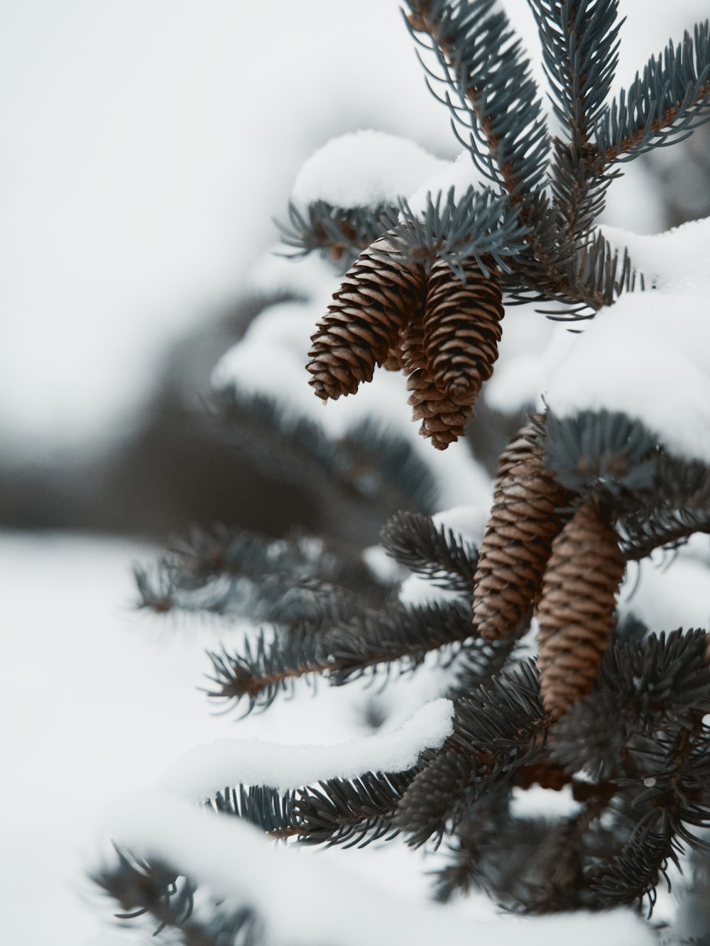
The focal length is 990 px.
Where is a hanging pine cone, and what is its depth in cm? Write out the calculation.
Pixel: (578, 607)
Endpoints: (555, 719), (595, 502)
Size in the image = sqrt((595 - 555)**2 + (719 - 502)**2) = 221 px
Actual size ~ 7.4 cm
Distance from the camera = focal length * actual size / size in the image = 990 * 7.4 / 221 = 33.1 cm
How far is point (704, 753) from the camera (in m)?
0.371
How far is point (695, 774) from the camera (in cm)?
36.4
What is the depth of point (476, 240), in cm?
33.7
